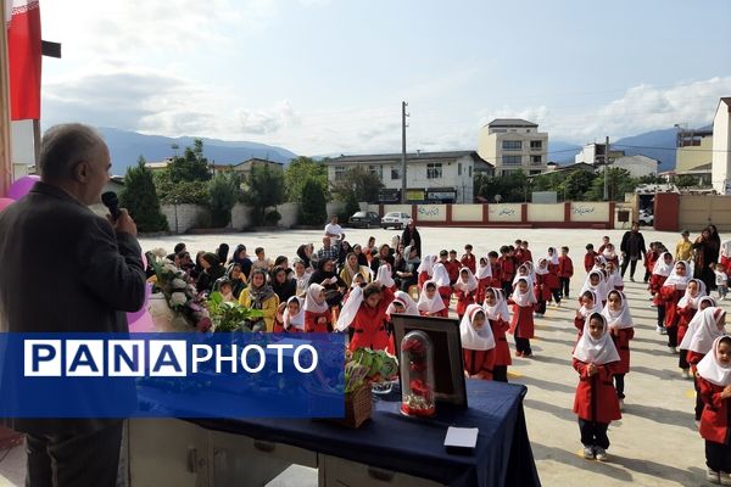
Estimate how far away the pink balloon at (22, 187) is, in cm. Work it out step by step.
Endpoints: (36, 175), (12, 199)
Actual size ≈ 30.6 cm
Size in the image = sqrt((36 - 12)^2 + (199 - 175)^2) = 34 px
Focal length ≈ 560 px
Depth = focal length * actual size / size in the image = 560 * 30.6 / 34 = 504.0 cm
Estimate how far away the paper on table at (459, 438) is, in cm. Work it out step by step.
Endpoints: (445, 435), (477, 438)
Actual size ≈ 15.7 cm
Size in the image = sqrt((477 - 445)^2 + (438 - 435)^2) = 32 px
Depth = focal length * actual size / size in the image = 560 * 15.7 / 32 = 274.8 cm
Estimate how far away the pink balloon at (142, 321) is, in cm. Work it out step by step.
Endpoints: (128, 322), (153, 322)
Actual size ≈ 19.5 cm
Size in the image = 153 - 128 = 25 px
Depth = focal length * actual size / size in the image = 560 * 19.5 / 25 = 436.8 cm
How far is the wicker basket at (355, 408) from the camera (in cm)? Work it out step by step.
Endpoints: (366, 382), (352, 428)
Actual size ≈ 24.7 cm
Size in the image = sqrt((366 - 352)^2 + (428 - 382)^2) = 48 px
Depth = focal length * actual size / size in the image = 560 * 24.7 / 48 = 288.2 cm
